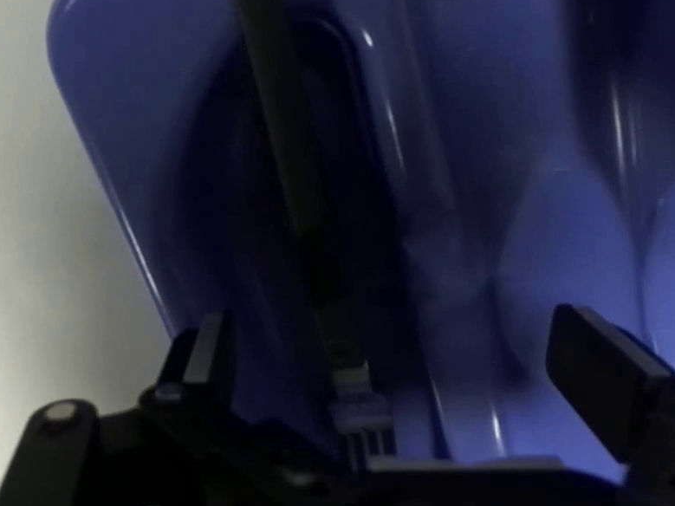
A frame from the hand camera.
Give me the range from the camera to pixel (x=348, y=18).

121 millimeters

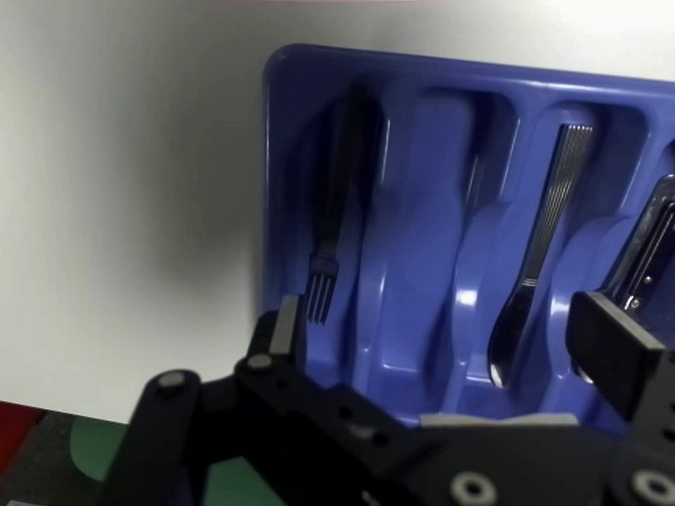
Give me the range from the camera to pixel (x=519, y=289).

339 millimeters

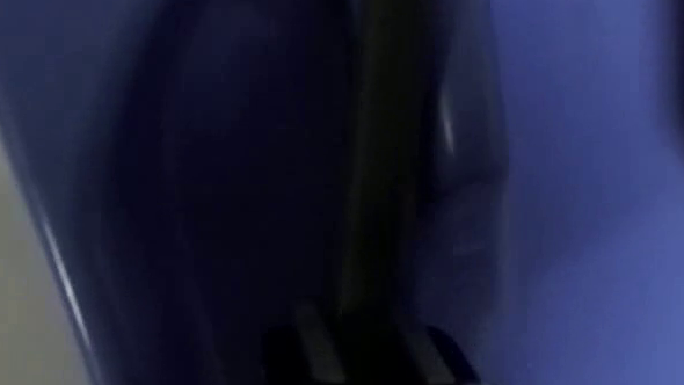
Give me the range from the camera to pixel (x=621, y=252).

180 millimeters

